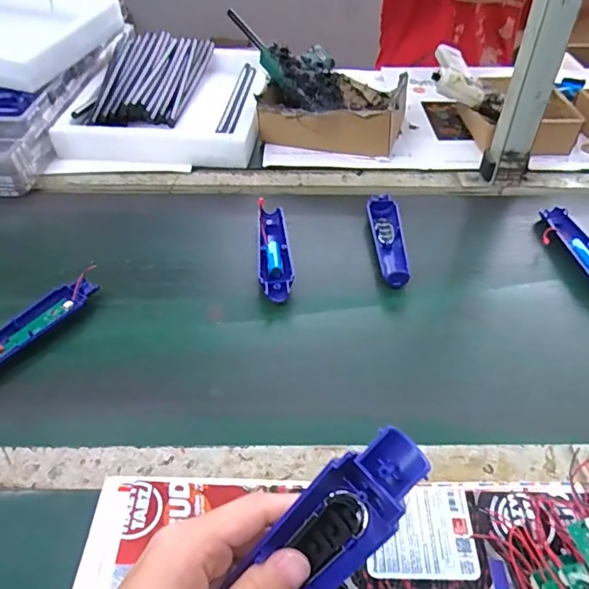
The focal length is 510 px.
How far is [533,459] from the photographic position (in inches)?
16.75

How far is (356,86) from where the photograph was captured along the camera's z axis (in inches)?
34.87

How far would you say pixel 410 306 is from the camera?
0.588 meters

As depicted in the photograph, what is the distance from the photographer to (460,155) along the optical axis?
0.801 metres

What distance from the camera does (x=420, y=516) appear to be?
1.236ft

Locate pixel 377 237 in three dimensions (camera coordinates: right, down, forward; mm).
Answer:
(105, -72, 648)

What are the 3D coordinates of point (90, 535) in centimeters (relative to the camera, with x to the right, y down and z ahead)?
(-14.9, 17.6, 37.1)

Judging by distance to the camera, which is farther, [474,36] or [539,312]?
[474,36]

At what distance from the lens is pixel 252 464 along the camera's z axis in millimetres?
423

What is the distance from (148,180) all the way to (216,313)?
291 millimetres

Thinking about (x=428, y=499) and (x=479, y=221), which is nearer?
(x=428, y=499)

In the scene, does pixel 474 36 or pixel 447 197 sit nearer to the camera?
pixel 447 197

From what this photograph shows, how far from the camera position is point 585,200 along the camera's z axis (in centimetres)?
71.9

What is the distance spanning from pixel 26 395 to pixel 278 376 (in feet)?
0.788

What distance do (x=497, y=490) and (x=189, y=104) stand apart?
73.6cm

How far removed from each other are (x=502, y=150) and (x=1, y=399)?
0.668 metres

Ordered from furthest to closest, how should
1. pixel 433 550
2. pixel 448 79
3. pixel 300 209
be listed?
pixel 448 79 > pixel 300 209 > pixel 433 550

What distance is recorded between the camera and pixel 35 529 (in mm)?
375

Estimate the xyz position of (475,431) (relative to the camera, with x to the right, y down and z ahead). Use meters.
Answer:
(0.192, 0.145, 0.536)

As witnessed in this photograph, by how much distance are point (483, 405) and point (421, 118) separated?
1.755ft

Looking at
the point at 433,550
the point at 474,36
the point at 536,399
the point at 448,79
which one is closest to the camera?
the point at 433,550

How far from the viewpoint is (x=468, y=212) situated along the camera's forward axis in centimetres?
71.3

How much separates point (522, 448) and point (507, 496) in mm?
59
